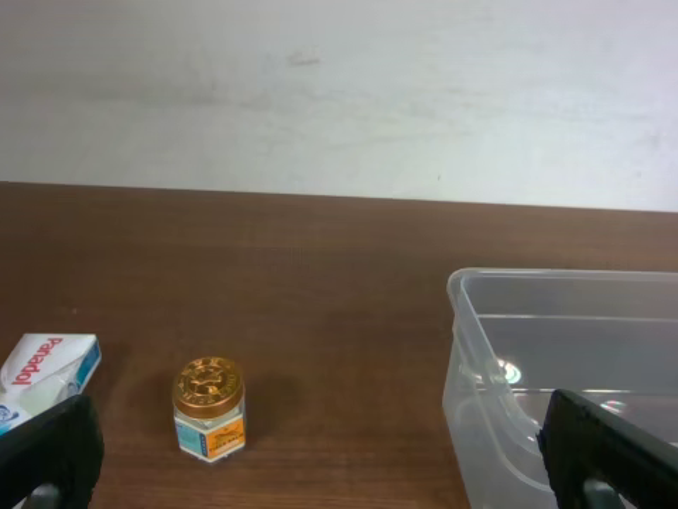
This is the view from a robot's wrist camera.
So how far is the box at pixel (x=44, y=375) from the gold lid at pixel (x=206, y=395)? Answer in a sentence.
I get 4 inches.
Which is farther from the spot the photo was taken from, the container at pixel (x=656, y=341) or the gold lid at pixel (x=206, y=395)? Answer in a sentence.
The container lies farther out.
